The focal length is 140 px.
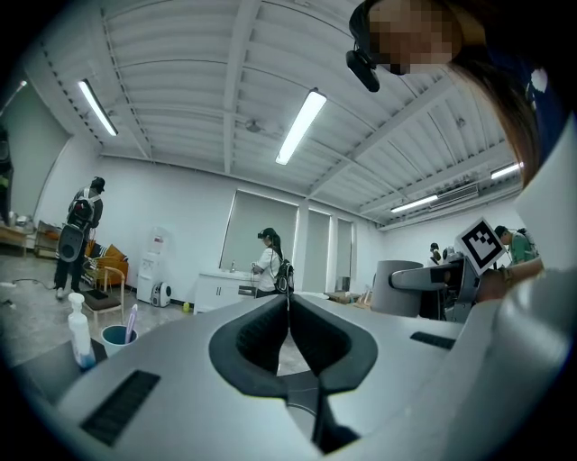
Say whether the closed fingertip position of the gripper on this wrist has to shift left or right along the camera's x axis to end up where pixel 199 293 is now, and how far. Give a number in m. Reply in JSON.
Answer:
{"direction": "left", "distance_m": 1.423}

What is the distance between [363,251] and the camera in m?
4.09

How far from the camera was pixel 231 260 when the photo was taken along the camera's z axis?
9.090 ft

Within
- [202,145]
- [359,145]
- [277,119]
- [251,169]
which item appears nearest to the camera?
[277,119]

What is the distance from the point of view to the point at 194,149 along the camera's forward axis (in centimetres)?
231.0

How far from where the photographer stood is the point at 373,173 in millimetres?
2288

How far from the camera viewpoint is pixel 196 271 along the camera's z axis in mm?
2399

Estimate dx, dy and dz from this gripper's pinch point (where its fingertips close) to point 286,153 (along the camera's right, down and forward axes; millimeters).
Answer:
(-40, -1189, 1799)

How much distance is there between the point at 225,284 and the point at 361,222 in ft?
14.35

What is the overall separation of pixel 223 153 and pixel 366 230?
4762 mm

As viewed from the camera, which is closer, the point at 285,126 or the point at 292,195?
the point at 285,126

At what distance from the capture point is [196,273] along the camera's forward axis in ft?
7.82

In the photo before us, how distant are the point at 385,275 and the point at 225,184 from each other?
3.45 m

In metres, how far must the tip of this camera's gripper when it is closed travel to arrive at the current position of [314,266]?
3.56

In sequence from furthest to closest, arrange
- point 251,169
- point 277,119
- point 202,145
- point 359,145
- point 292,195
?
1. point 292,195
2. point 251,169
3. point 202,145
4. point 359,145
5. point 277,119

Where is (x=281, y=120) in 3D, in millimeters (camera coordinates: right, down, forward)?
(-98, -1608, 1708)

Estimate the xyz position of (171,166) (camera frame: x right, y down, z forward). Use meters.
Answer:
(-2.789, -1.495, 2.503)

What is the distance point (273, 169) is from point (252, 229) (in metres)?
1.44

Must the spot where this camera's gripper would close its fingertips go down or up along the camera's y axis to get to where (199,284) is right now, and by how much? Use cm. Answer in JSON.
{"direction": "down", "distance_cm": 85.3}

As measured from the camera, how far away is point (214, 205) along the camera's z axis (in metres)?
2.81

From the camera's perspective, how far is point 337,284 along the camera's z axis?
3642mm

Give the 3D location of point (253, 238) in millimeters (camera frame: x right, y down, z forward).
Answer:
(-795, 226, 3074)

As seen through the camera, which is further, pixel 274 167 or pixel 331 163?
pixel 274 167

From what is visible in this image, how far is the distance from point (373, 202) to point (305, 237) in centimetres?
227.4

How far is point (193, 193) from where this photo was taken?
2.65 metres

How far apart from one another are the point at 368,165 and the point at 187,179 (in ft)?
12.90

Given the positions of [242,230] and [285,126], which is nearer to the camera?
[285,126]
